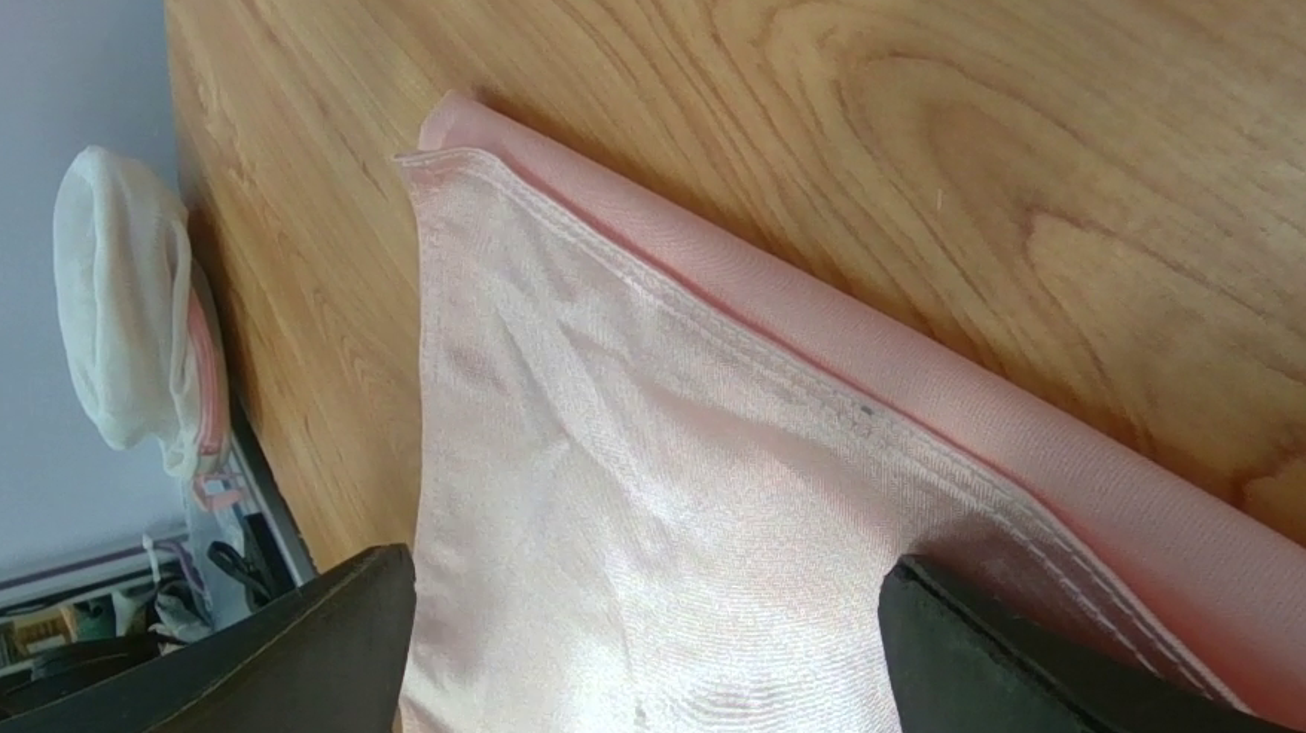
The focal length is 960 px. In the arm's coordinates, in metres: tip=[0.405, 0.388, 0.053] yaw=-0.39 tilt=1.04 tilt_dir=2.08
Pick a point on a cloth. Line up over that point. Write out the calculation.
Cloth: pixel (708, 439)
Spot straight below the gripper: (791, 518)
Error right in the image: about -0.020 m
Error up in the image: about 0.010 m
Image right, in the arm's axes = (cos(yaw), sin(yaw)) = (cos(-0.39), sin(-0.39)) = (0.925, -0.380)
Image up, in the arm's axes = (-sin(yaw), cos(yaw)) = (0.380, 0.925)
Move = error right * image right + error up * image up = -0.020 * (0.925, -0.380) + 0.010 * (0.380, 0.925) = (-0.015, 0.017) m
New position = tip + move = (0.405, 0.388) + (-0.015, 0.017) = (0.390, 0.405) m
Length of the move = sqrt((-0.015)^2 + 0.017^2) = 0.023 m
Lined up before moving (within 0.02 m)? 0.023 >= 0.02, so no
